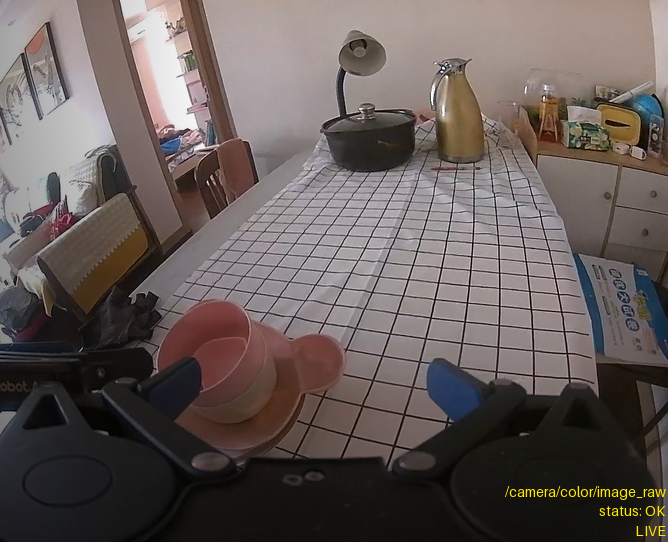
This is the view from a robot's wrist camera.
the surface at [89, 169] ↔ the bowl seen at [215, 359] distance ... 223 cm
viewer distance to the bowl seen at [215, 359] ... 34 cm
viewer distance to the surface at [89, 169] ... 182 cm
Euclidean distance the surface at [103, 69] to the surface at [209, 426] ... 242 cm
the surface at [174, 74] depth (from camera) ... 302 cm
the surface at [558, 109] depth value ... 85 cm
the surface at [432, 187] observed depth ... 79 cm
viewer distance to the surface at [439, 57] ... 107 cm
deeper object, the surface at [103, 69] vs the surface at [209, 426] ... the surface at [103, 69]
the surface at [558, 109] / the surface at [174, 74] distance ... 359 cm
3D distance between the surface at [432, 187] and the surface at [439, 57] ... 67 cm
